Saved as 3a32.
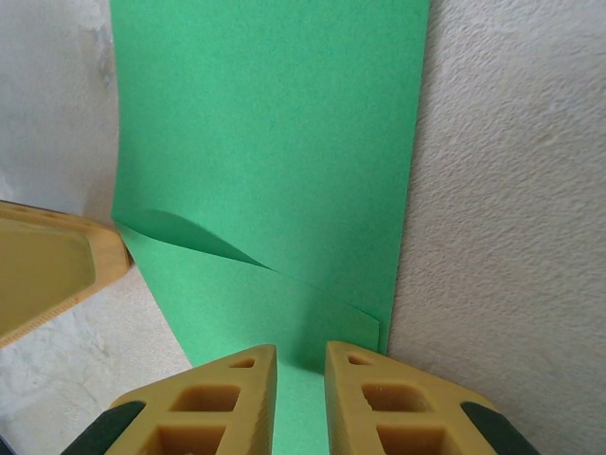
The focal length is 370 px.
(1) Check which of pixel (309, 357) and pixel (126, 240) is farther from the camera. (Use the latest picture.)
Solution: Pixel (126, 240)
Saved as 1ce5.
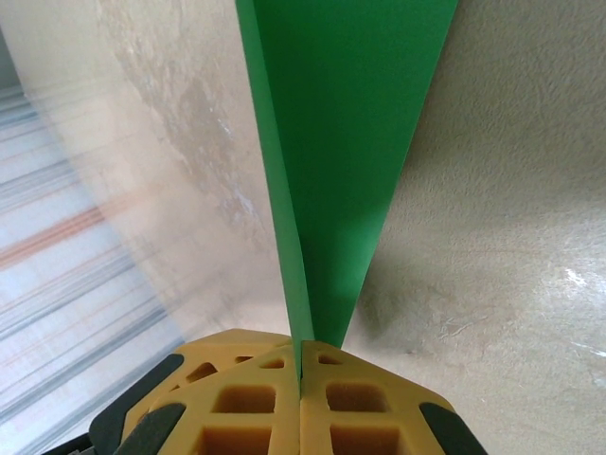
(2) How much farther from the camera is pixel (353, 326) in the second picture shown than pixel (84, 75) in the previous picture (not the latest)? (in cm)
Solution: 5.7 centimetres
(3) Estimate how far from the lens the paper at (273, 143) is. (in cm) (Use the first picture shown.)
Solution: About 8.8 centimetres
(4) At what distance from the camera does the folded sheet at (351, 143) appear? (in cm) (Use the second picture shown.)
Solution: About 11.5 centimetres
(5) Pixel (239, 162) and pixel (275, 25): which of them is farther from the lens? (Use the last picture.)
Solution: Pixel (239, 162)
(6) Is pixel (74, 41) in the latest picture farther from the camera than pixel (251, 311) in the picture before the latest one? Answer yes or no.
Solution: Yes
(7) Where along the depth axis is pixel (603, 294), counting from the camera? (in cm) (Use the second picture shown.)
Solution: About 8.7 centimetres
